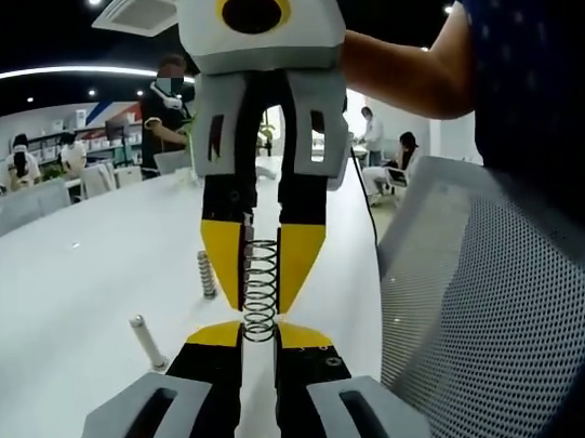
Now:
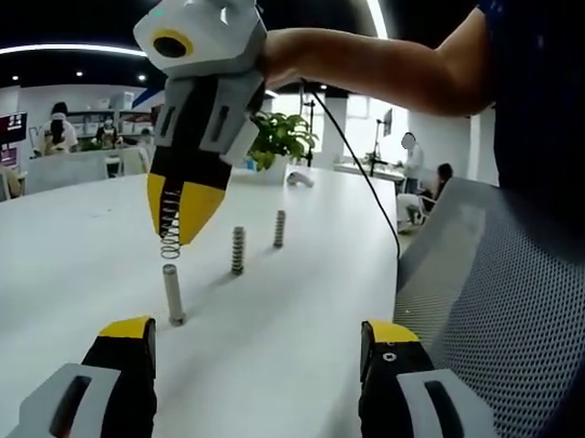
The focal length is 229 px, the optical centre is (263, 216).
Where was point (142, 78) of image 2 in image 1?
[92, 93]
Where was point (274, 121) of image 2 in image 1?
hidden
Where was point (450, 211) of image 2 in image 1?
[427, 190]
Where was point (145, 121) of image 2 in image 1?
[101, 136]
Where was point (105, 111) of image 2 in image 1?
[60, 133]
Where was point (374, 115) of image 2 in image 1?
hidden
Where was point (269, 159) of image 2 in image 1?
hidden
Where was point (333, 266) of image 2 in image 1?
hidden
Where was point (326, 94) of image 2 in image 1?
hidden
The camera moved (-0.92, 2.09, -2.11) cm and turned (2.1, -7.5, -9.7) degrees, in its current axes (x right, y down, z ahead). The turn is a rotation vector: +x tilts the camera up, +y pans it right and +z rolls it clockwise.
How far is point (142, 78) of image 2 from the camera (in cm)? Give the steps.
In image 1: (92, 93)
Lens distortion: too large to triangulate
Depth by eye ≈ 369.6 cm
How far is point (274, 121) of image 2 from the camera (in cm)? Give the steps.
In image 1: hidden, so can't triangulate
Depth by eye ≈ 86.4 cm
